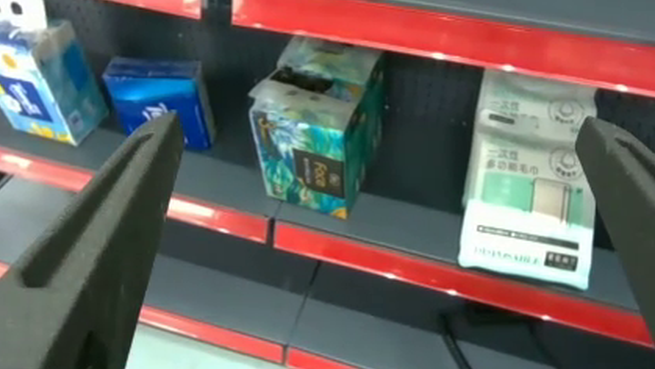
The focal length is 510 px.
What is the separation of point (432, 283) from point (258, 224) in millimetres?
273

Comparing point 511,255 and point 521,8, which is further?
point 511,255

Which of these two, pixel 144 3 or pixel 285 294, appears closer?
pixel 144 3

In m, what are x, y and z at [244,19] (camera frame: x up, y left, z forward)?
(0.159, 0.081, 0.492)

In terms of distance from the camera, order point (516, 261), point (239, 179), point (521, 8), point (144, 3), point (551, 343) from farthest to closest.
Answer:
1. point (551, 343)
2. point (239, 179)
3. point (516, 261)
4. point (144, 3)
5. point (521, 8)

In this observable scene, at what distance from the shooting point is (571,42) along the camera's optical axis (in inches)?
16.51

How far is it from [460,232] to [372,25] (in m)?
0.411

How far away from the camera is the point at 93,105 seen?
0.887 m

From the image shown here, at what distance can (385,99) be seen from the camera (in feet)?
2.863

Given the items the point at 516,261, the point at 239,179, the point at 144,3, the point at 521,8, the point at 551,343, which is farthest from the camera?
the point at 551,343

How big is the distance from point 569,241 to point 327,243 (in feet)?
1.117

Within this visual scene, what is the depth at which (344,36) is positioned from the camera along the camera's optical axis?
1.542ft

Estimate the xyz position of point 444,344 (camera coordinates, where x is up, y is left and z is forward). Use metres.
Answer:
(-0.324, -0.235, 1.047)

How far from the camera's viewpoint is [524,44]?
1.412ft

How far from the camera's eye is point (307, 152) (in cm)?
69.2

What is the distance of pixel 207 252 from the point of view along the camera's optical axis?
1166 millimetres

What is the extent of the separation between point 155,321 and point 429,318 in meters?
0.574

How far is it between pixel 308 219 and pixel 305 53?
9.69 inches

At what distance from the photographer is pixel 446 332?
1057mm

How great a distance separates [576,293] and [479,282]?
0.132 metres

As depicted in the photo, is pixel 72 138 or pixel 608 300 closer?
pixel 608 300

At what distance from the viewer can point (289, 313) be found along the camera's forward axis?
107.7 centimetres

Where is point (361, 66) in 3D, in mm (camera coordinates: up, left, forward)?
(164, -47, 712)
